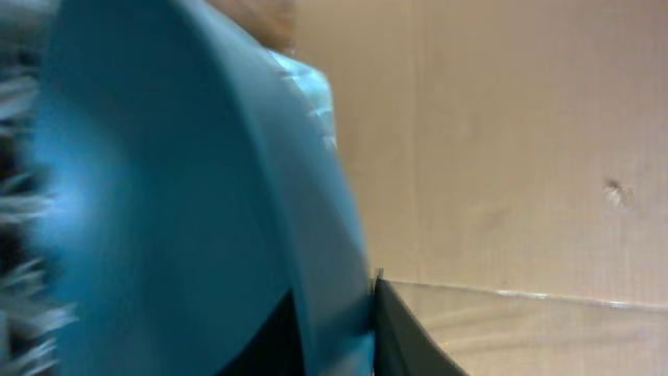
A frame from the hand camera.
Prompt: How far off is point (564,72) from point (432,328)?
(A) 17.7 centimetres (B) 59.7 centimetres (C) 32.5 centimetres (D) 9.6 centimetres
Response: (C) 32.5 centimetres

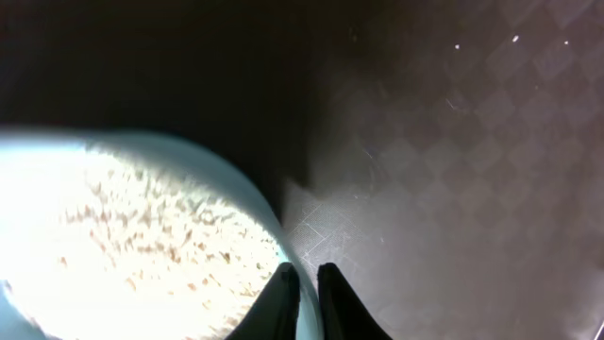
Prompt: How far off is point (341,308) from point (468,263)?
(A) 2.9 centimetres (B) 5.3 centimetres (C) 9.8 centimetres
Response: (C) 9.8 centimetres

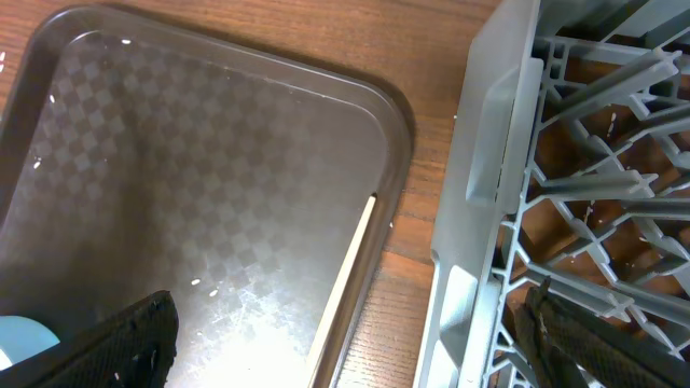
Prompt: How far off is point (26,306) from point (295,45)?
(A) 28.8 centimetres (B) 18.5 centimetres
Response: (A) 28.8 centimetres

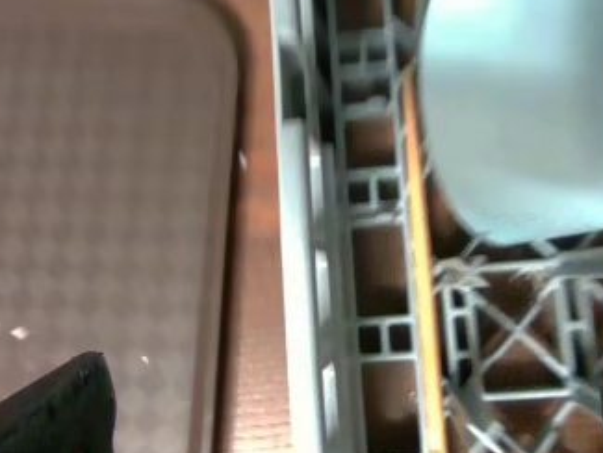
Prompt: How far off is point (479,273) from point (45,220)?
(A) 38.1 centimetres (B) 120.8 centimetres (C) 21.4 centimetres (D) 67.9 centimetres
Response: (C) 21.4 centimetres

